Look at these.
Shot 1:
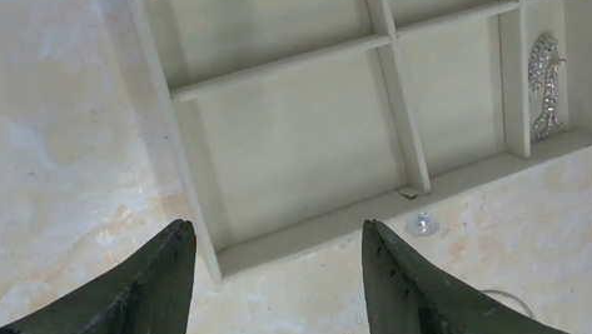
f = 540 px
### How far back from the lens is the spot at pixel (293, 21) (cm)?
24.9 centimeters

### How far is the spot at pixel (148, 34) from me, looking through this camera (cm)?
20.5 centimeters

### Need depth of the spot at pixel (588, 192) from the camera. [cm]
34.8 centimeters

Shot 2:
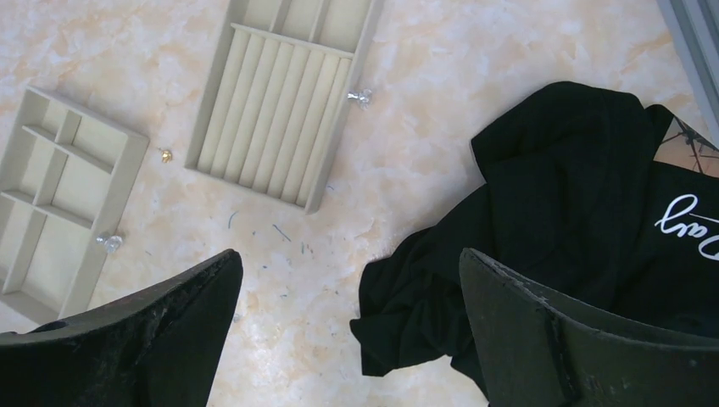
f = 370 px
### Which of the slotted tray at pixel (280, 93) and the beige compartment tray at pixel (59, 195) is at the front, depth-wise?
the slotted tray

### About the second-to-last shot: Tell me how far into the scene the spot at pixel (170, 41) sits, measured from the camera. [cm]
23.3 centimeters

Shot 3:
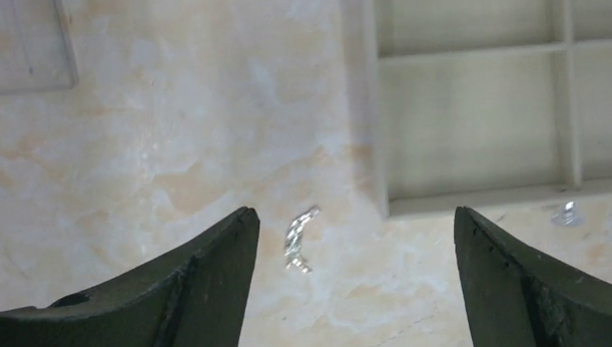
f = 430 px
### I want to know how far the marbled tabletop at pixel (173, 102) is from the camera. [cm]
25.2 centimeters

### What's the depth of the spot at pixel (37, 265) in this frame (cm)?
27.7 centimeters

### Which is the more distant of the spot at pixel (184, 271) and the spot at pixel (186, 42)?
the spot at pixel (186, 42)

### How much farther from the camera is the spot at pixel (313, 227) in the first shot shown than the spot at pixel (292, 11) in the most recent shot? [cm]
3.6 centimeters

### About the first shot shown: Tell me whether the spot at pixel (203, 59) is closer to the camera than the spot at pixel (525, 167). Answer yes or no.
yes

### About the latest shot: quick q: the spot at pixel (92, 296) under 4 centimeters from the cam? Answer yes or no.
no

